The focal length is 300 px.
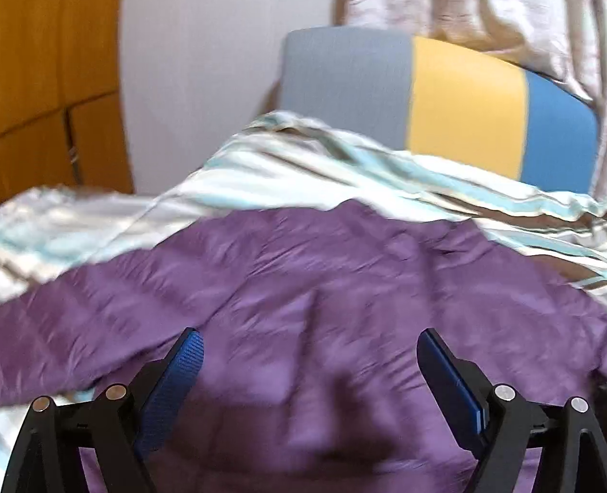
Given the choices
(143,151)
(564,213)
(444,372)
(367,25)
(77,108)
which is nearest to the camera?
(444,372)

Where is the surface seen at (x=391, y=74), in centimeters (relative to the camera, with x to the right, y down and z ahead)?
(23.8, -47.2, 68.6)

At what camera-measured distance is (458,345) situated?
187mm

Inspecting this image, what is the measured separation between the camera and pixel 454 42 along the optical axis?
69.4 centimetres

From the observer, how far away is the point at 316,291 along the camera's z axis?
22.2cm

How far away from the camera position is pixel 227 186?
0.447 m

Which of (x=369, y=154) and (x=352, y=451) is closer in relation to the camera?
(x=352, y=451)

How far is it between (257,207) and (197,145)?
1045mm

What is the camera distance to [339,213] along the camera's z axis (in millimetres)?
310

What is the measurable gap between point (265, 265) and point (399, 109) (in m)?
0.677

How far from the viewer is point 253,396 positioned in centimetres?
15.3

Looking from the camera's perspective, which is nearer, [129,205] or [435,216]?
[129,205]

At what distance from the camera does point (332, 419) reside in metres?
0.144

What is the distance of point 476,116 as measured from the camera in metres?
0.671

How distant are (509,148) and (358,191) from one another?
1.950 feet

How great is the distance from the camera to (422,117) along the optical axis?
0.705 m

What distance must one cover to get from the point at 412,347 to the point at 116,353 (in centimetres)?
20.0

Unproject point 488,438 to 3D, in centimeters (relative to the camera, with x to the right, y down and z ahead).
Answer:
(4.7, 4.9, 5.3)

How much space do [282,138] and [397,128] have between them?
0.316m

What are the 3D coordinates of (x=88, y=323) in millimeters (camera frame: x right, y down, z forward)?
(-160, 55, 172)

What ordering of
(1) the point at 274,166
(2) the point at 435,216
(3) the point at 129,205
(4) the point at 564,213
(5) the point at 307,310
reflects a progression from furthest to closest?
(4) the point at 564,213, (1) the point at 274,166, (2) the point at 435,216, (3) the point at 129,205, (5) the point at 307,310

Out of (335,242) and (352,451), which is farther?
(335,242)
